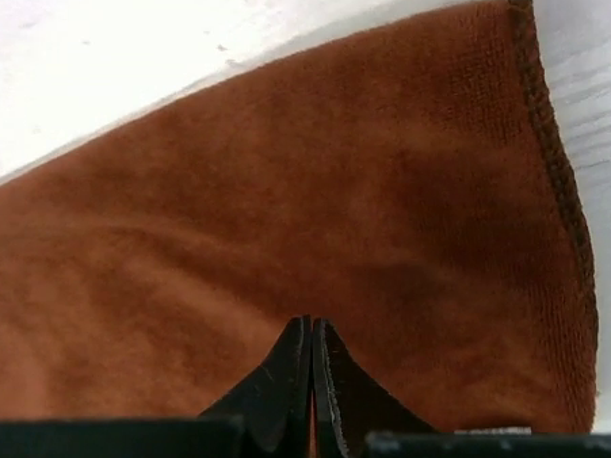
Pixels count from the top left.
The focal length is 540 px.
Is point (274, 92) nearer than 8 cm to the camera or not? (yes/no)
no
Could you work out the distance between point (274, 92) and point (320, 11), in cm? Leave out the unit.
2.4
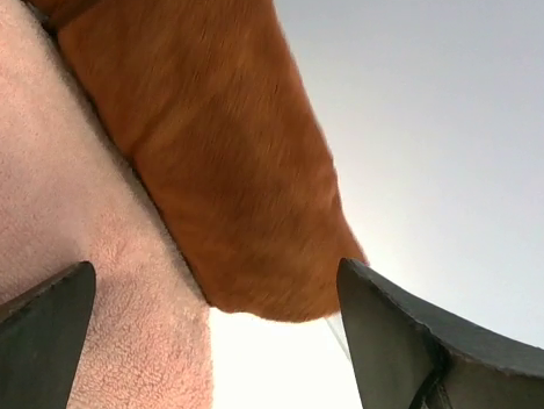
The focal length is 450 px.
Is point (326, 1) nearer than 66 cm to the camera or not? (yes/no)
yes
Could you work out the distance between point (326, 1) and point (36, 112), in cm? Leave out the unit.
22.1
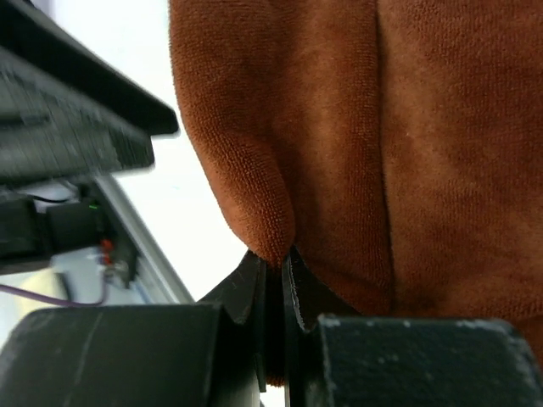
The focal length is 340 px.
Is point (445, 346) nearer than 2 cm to the camera or not? (yes/no)
no
Could you work out the distance between point (89, 214) and point (505, 265), in cm? Leave out the unit.
44.0
